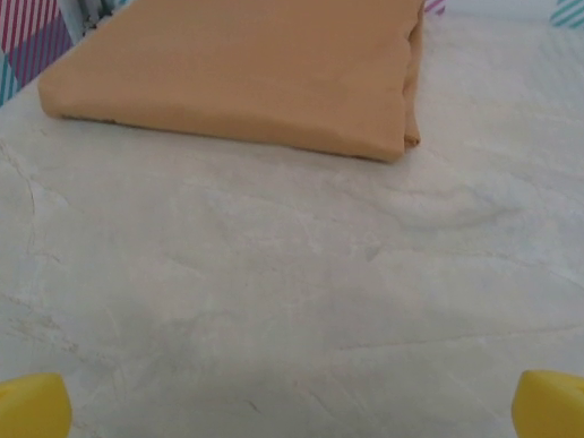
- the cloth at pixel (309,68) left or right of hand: Right.
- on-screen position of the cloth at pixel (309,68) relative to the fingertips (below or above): Above.
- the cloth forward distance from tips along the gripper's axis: 22.5 centimetres.
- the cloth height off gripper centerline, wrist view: Up by 4.1 centimetres.
